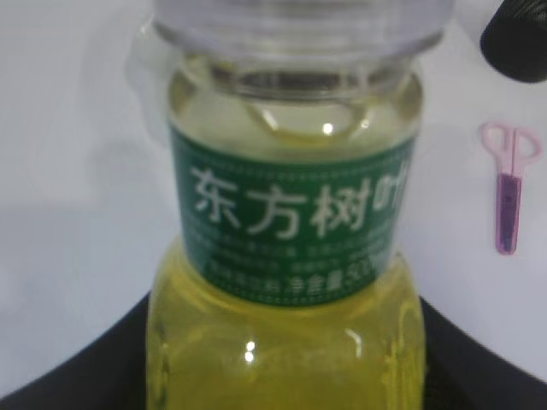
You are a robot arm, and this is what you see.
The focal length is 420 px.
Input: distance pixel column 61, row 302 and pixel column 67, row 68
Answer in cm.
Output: Roughly 20.4 centimeters
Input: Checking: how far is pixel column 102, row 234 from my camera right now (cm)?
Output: Roughly 30.4 centimeters
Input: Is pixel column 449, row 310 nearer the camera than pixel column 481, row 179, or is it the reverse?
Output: Pixel column 449, row 310
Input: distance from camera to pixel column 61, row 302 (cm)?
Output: Roughly 28.0 centimeters
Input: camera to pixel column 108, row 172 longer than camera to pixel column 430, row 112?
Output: No
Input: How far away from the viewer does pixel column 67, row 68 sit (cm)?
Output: Roughly 36.8 centimeters
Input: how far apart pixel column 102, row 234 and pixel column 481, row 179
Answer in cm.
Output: Roughly 30.3 centimeters
